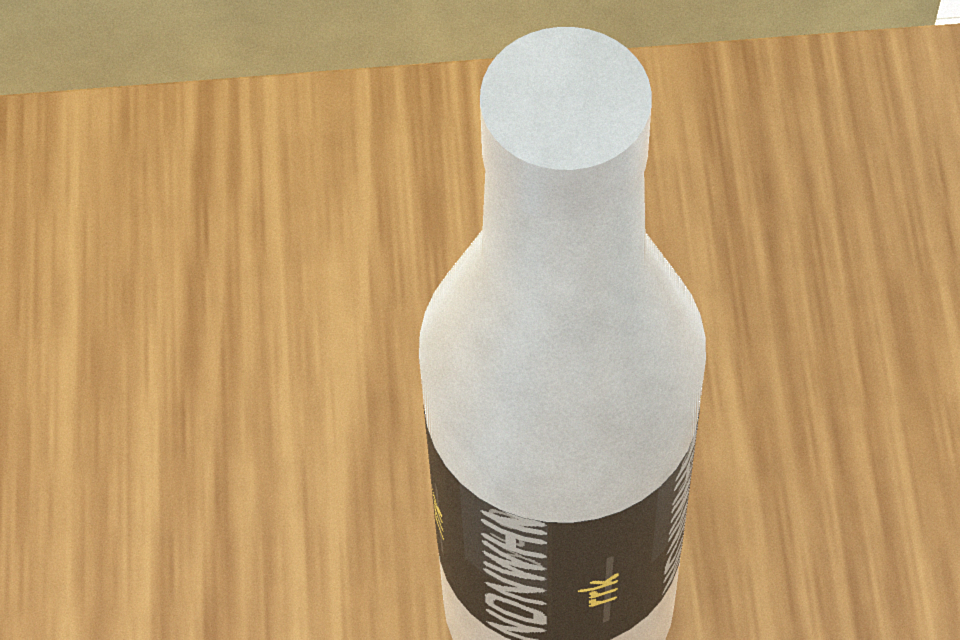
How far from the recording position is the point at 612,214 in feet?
1.403

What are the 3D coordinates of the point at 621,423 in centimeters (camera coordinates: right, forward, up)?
(2.8, 47.6, -2.1)

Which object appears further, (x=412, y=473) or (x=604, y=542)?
(x=412, y=473)

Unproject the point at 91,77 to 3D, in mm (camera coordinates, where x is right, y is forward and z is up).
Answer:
(-132, 811, 83)

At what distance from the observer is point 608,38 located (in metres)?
0.421

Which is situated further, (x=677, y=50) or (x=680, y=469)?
(x=677, y=50)

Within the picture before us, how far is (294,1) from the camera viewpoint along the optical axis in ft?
2.566

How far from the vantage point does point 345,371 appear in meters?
0.651

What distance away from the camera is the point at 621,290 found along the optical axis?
0.453m

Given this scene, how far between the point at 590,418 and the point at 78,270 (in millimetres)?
240

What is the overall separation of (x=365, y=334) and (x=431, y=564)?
71mm

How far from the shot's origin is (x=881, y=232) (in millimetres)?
668

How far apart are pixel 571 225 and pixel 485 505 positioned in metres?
0.100

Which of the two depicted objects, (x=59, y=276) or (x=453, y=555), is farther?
(x=59, y=276)

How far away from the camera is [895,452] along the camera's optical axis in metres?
0.636

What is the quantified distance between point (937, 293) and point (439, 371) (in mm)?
220

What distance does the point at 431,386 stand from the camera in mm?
491

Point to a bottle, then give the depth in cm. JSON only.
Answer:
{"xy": [562, 364], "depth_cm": 46.2}
